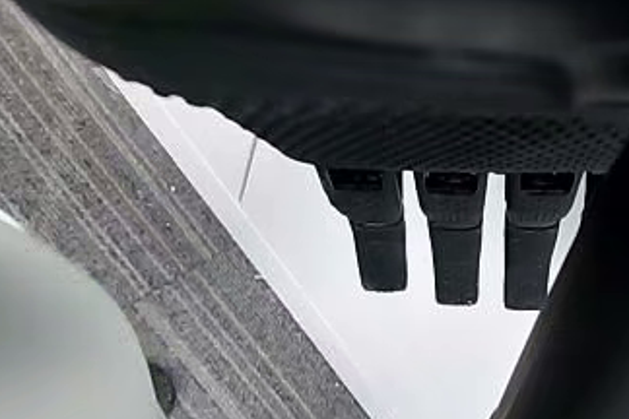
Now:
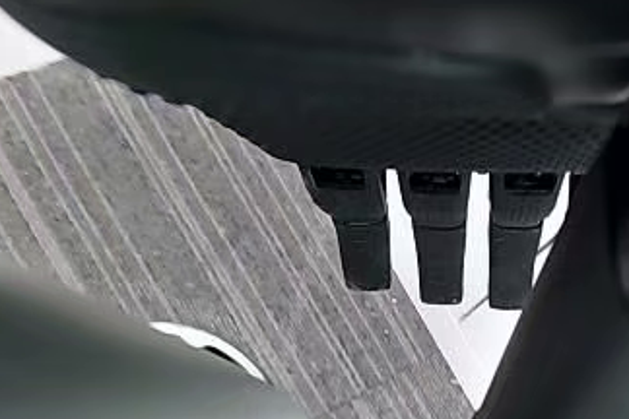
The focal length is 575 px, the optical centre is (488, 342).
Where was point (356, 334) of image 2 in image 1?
[130, 229]
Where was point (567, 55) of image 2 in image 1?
moved
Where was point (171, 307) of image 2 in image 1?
out of view
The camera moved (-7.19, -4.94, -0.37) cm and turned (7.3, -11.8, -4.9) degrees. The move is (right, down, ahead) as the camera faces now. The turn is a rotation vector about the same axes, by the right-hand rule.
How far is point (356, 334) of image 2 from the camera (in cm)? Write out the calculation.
In image 1: (130, 229)
Lens distortion: small
Corrected for the turn = (130, 229) rotated by (-7.3, 11.8, 4.9) degrees = (289, 289)
Shift in x = 289 - 356 = -67 px
Pixels from centre = 289 - 488 = -199 px
Depth = (focal length * move right - pixels from centre * move ahead) / shift = (575 * (-7.19) - (-199) * (-0.37)) / (-67) = (-4134.25 - 73.63) / (-67) = -4207.88 / (-67) = 62.8 cm
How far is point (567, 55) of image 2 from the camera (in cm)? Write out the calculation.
In image 1: it moved, so can't triangulate
Depth by eye: about 5.1 cm
